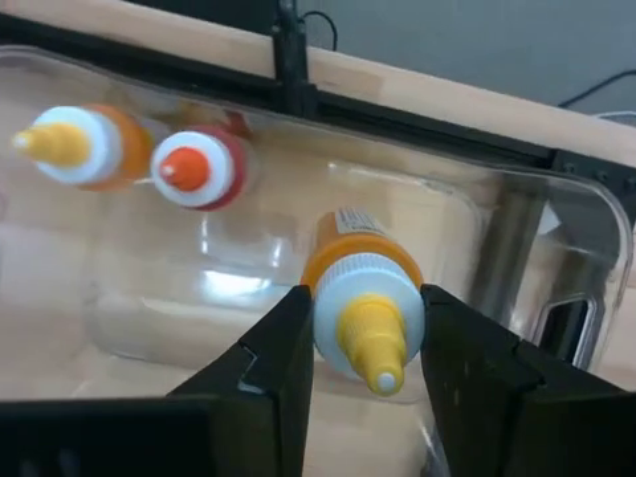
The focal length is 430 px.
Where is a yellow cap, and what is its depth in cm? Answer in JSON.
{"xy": [366, 312], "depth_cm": 9.2}
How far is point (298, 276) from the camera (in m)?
0.265
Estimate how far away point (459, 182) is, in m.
0.261
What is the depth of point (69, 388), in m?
0.265
